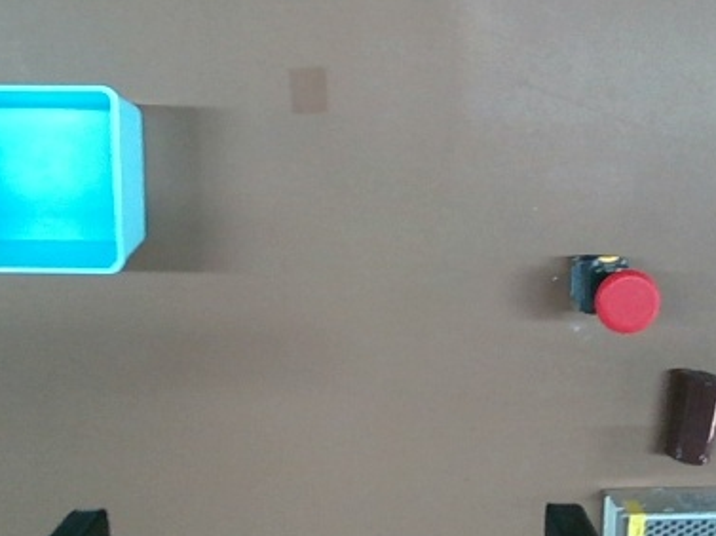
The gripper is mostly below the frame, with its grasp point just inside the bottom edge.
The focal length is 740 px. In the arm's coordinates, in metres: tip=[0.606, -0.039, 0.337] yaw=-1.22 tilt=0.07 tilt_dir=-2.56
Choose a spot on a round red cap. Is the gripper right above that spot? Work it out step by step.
Round red cap: at (627, 295)
Going straight down, the gripper lands at: (354, 259)
Gap right in the picture ≈ 0.159 m
Gap up in the picture ≈ -0.013 m
Picture right, in the arm's axes = (cos(yaw), sin(yaw)) = (cos(-1.22), sin(-1.22)) = (0.344, -0.939)
Picture up, in the arm's axes = (-sin(yaw), cos(yaw)) = (0.939, 0.344)
Move = gap right · picture right + gap up · picture up = 0.159 · (0.344, -0.939) + (-0.013) · (0.939, 0.344) = (0.042, -0.154) m
Goal = tip + move = (0.606, -0.039) + (0.042, -0.154) = (0.648, -0.193) m
Distance to move = √(0.042² + (-0.154)²) = 0.160 m
Lined up (within 0.02 m)? 0.160 ≥ 0.02, so no
